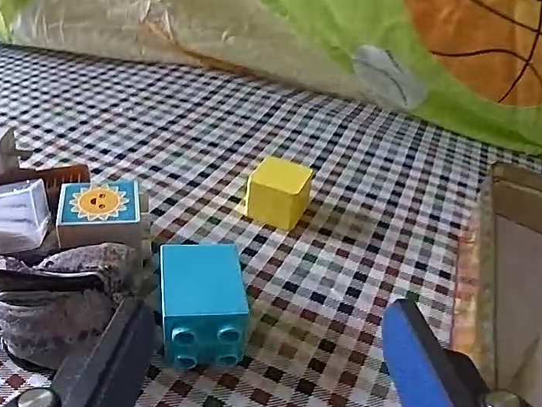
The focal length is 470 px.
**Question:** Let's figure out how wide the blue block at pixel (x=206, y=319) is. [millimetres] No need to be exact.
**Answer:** 31

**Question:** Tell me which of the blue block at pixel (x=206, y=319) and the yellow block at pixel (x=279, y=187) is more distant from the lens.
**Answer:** yellow block

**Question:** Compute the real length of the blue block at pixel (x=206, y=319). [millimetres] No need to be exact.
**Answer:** 47

